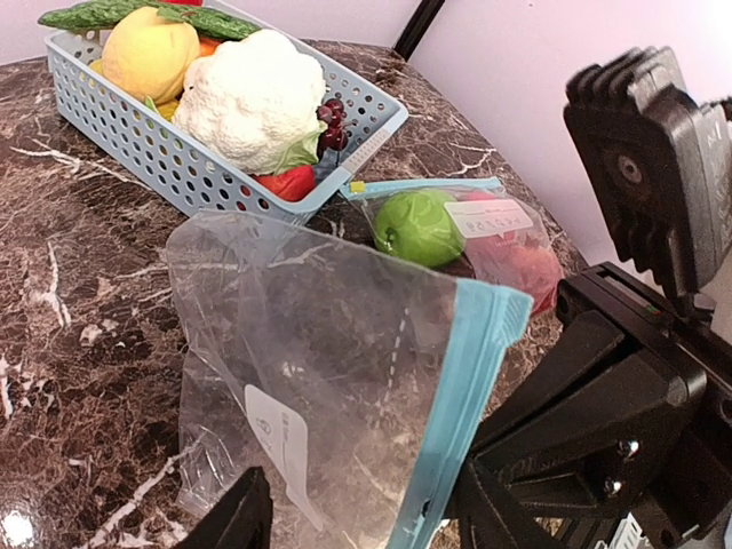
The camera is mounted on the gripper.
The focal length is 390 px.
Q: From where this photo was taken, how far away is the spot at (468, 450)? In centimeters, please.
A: The spot at (468, 450) sits 9.3 cm from the camera.
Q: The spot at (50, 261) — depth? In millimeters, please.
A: From where the picture was taken, the spot at (50, 261) is about 220 mm away.
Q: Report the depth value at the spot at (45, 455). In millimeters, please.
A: The estimated depth of the spot at (45, 455) from the camera is 160 mm.
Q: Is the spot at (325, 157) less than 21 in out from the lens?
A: Yes.
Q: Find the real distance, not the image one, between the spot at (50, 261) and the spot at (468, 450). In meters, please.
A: The distance separating the spot at (50, 261) and the spot at (468, 450) is roughly 0.282 m.
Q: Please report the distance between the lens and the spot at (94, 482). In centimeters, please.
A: The camera is separated from the spot at (94, 482) by 16.8 cm.
